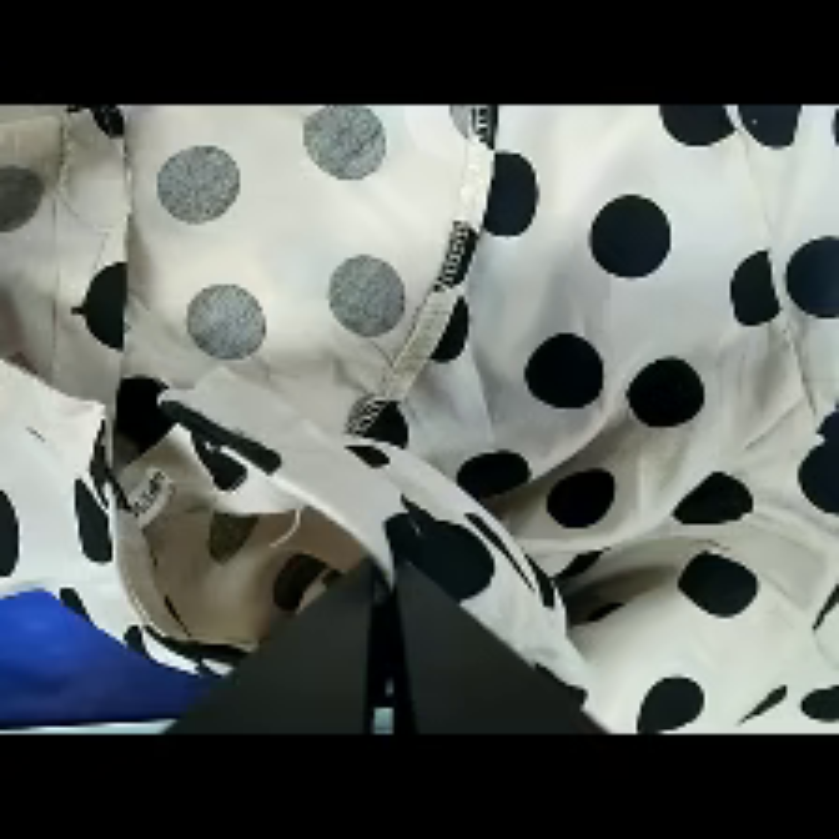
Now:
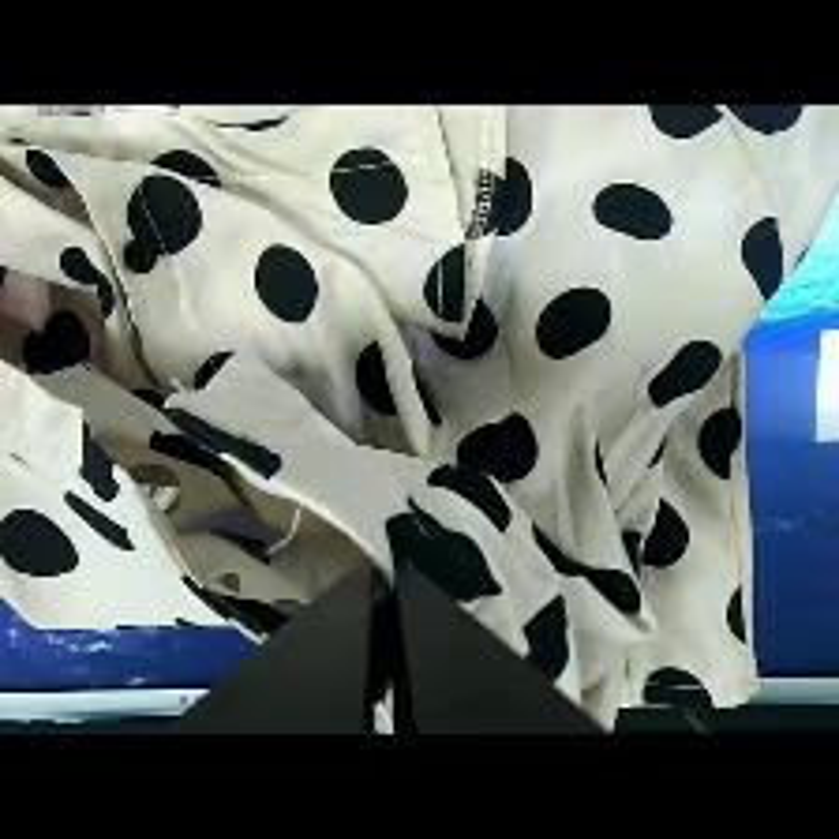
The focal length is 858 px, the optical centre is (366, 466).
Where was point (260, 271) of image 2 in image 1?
moved
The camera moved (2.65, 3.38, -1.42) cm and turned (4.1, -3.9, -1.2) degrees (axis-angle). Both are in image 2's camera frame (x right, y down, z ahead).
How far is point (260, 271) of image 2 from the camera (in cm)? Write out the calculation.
Match in image 1: it moved, so can't triangulate
Estimated depth: about 29.7 cm
